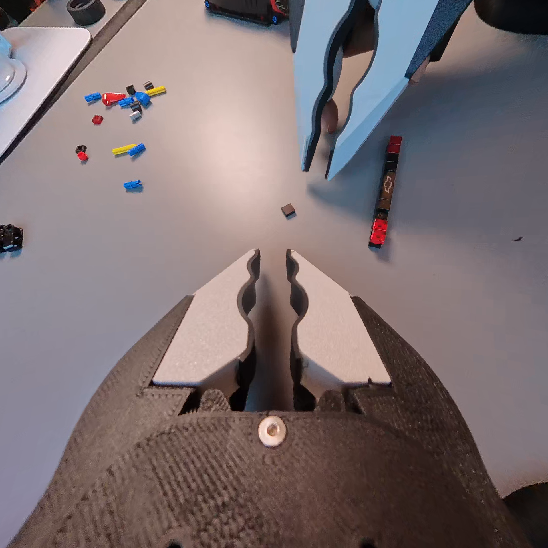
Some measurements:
How far away does the point at (216, 7) sit from the point where this was shot? Reply in plain English.
=> Close to 26.5 cm.
How far away does the point at (218, 193) sit from the point where this was shot? Reply in plain English.
=> Close to 18.7 cm.
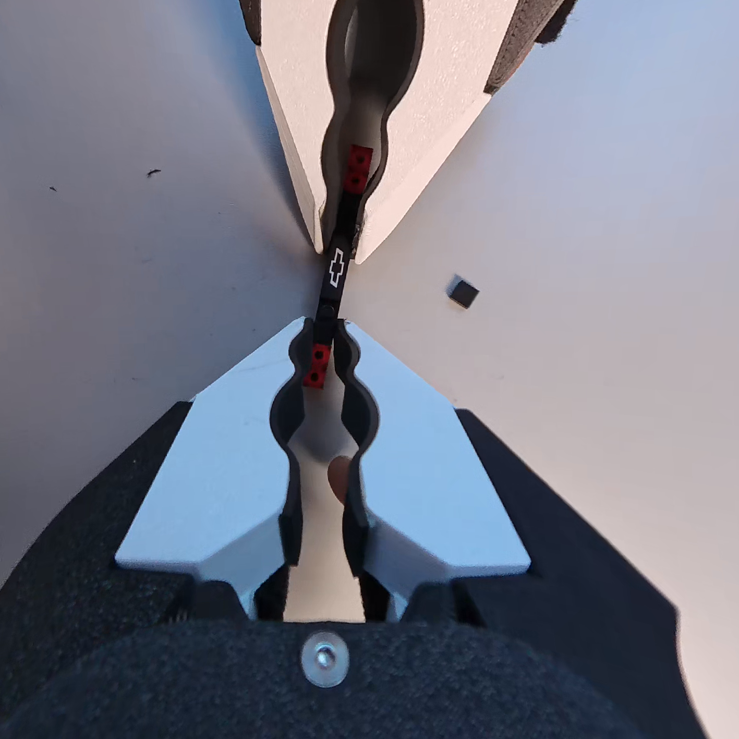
How far away does the point at (400, 666) sit from the point where this was shot? Reply in plain English.
=> Close to 5.0 cm.
How far away does the point at (63, 342) sit from the point where this was shot? Reply in plain English.
=> Close to 14.7 cm.
